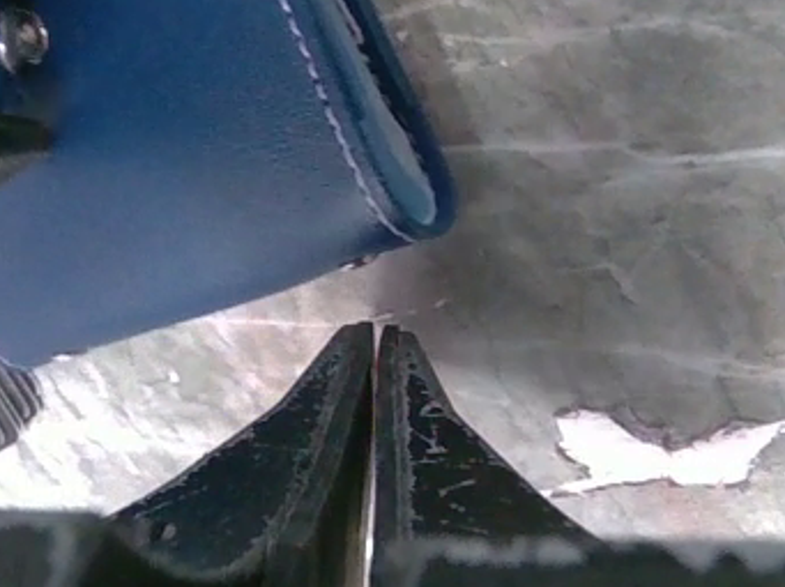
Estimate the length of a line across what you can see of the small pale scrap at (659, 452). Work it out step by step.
Actual size: about 2.9 cm
Edge pixels: (562, 452), (760, 452)
Size in the image = 760 - 562 = 198 px
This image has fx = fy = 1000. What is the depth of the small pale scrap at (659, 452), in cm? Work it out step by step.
Distance = focal length * actual size / size in the image = 1000 * 2.9 / 198 = 14.6 cm
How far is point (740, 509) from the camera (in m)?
0.14
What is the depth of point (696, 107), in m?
0.12
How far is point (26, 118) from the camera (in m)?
0.15
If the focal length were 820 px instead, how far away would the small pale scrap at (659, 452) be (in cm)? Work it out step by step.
Distance = focal length * actual size / size in the image = 820 * 2.9 / 198 = 12.0 cm
